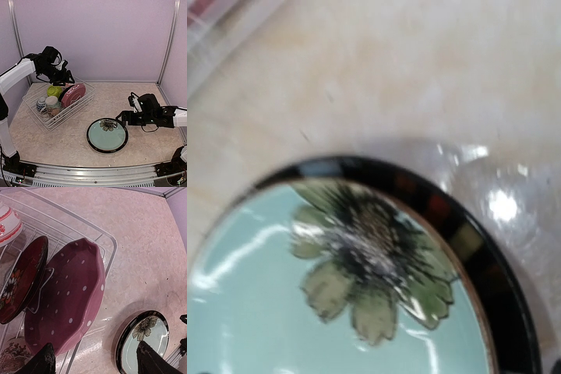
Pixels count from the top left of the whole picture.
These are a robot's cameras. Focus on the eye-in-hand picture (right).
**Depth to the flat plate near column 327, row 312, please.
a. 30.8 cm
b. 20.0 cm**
b

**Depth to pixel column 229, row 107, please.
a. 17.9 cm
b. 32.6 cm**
b

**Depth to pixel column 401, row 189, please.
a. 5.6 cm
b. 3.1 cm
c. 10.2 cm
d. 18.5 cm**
d

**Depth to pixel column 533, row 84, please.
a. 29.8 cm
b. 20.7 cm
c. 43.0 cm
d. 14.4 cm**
b

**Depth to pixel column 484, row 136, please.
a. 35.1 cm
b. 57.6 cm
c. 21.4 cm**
c

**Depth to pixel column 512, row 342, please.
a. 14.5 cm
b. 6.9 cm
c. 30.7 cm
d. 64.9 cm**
a

